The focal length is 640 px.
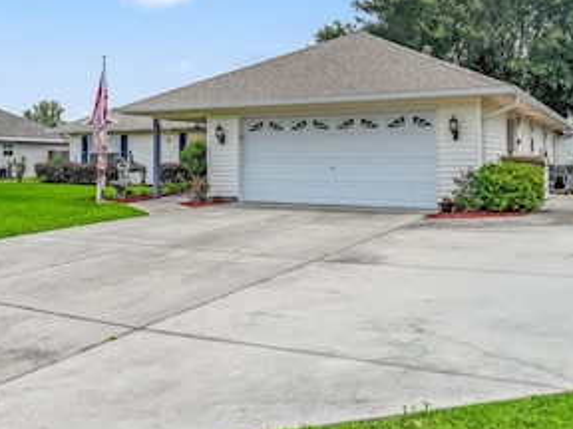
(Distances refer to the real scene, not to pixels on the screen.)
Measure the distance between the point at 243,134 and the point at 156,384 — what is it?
11990 mm

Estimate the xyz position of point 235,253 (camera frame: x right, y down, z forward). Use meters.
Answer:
(-0.68, 0.49, 8.56)

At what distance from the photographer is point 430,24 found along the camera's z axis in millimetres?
27880

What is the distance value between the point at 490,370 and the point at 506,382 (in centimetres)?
21

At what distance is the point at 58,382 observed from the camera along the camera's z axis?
157 inches

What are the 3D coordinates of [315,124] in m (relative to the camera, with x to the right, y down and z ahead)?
(0.65, -2.12, 14.54)

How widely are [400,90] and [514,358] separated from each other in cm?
927

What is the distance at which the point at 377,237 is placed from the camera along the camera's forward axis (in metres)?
9.85

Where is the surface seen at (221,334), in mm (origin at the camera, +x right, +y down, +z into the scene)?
(-493, 888, 4922)

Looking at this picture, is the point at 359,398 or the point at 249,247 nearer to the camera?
the point at 359,398

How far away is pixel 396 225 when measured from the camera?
36.8ft

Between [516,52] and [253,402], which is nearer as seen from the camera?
[253,402]

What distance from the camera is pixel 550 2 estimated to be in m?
25.6

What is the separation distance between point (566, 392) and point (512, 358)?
60 cm

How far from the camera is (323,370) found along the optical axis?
4110mm

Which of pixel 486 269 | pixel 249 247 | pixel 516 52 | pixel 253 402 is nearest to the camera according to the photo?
pixel 253 402

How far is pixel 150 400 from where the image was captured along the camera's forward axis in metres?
3.67

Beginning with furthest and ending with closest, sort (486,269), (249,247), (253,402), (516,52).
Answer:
(516,52) → (249,247) → (486,269) → (253,402)

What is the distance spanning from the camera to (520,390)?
12.2 feet

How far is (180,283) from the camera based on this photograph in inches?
267

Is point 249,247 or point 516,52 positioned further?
point 516,52

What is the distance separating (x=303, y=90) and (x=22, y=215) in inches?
254

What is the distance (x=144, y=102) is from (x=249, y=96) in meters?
3.08
